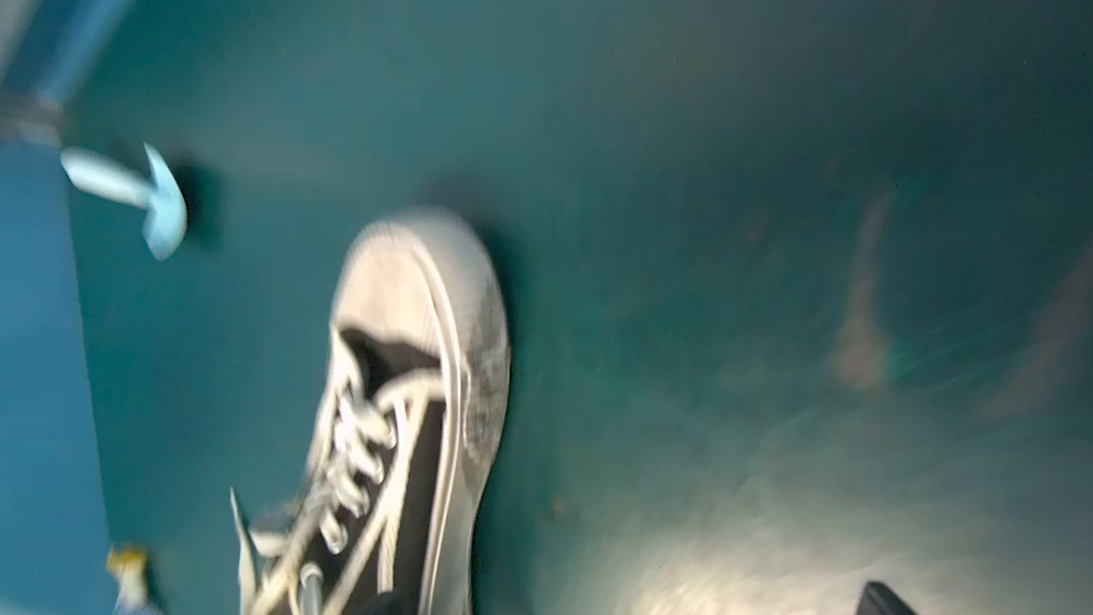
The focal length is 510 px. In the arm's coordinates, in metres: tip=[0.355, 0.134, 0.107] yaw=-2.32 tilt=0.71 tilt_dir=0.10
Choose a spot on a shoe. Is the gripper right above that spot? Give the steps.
Shoe: at (407, 417)
Where the gripper would land: (763, 474)
Error right in the picture: about -0.133 m
Error up in the picture: about 0.012 m
Picture right, in the arm's axes = (cos(yaw), sin(yaw)) = (cos(-2.32), sin(-2.32)) = (-0.681, -0.732)
Picture up, in the arm's axes = (-sin(yaw), cos(yaw)) = (0.732, -0.681)
Move = error right * picture right + error up * picture up = -0.133 * (-0.681, -0.732) + 0.012 * (0.732, -0.681) = (0.099, 0.089) m
New position = tip + move = (0.355, 0.134) + (0.099, 0.089) = (0.454, 0.223) m
Distance to move = sqrt(0.099^2 + 0.089^2) = 0.133 m
Lined up (within 0.02 m)? 0.133 >= 0.02, so no
